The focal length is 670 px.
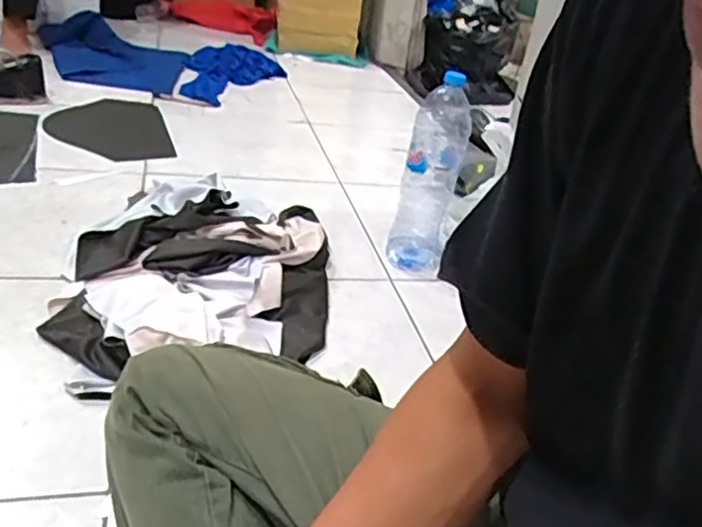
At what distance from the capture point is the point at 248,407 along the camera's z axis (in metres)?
0.565

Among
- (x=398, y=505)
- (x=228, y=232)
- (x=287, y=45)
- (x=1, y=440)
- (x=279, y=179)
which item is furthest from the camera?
(x=287, y=45)

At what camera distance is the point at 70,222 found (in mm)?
1071

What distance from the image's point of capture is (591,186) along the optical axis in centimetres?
28.0

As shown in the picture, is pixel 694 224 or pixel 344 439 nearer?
pixel 694 224

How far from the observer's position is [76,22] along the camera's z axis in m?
1.965

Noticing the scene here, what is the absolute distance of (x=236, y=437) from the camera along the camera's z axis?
1.780 feet

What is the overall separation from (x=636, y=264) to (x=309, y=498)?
0.350 meters

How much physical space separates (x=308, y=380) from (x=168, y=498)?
0.157 m

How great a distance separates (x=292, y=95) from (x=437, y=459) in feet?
5.130

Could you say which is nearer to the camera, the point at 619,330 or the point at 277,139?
the point at 619,330

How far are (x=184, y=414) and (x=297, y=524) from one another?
13.2 centimetres

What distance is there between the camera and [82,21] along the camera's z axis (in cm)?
197.0

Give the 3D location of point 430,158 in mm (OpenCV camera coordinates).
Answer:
(123, -161, 1022)

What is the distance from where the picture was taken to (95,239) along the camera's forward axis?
1025mm

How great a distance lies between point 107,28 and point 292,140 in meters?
0.858

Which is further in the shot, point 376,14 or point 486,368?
point 376,14

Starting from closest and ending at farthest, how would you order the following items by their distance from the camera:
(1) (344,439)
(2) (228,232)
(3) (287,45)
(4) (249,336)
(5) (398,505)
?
1. (5) (398,505)
2. (1) (344,439)
3. (4) (249,336)
4. (2) (228,232)
5. (3) (287,45)

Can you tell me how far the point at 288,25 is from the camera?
2081mm

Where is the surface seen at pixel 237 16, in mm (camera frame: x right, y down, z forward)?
(-416, -907, 2438)

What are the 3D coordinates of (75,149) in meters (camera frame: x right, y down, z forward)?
(-0.566, -0.236, 1.369)

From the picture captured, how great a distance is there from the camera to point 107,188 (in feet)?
3.955
